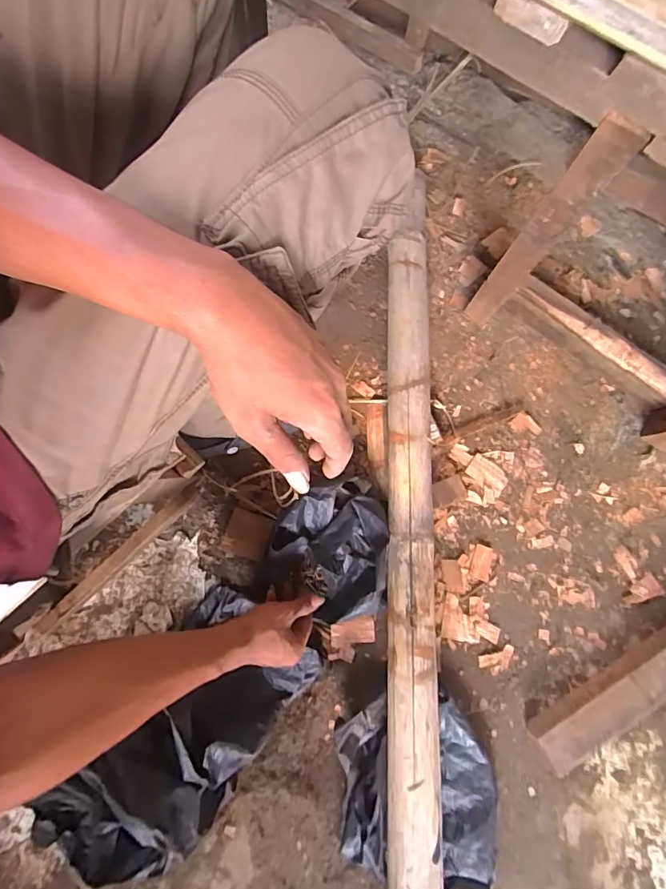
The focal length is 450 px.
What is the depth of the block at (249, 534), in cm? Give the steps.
Opposite edges: (255, 512), (237, 558)
Actual size ≈ 7.0 cm
Size in the image = √((255 − 237)² + (558 − 512)²) = 49 px
Distance from the camera = focal length × actual size ÷ size in the image = 450 × 7.0 ÷ 49 = 64.3 cm
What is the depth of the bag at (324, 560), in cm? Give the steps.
Opposite edges: (328, 484), (328, 626)
Actual size ≈ 19.6 cm
Size in the image = 626 − 484 = 142 px
Distance from the camera = focal length × actual size ÷ size in the image = 450 × 19.6 ÷ 142 = 62.1 cm
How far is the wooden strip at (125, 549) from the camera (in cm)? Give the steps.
Opposite edges: (37, 634), (197, 488)
Actual size ≈ 27.8 cm
Size in the image = √((197 − 37)² + (634 − 488)²) = 217 px
Distance from the camera = focal length × actual size ÷ size in the image = 450 × 27.8 ÷ 217 = 57.6 cm
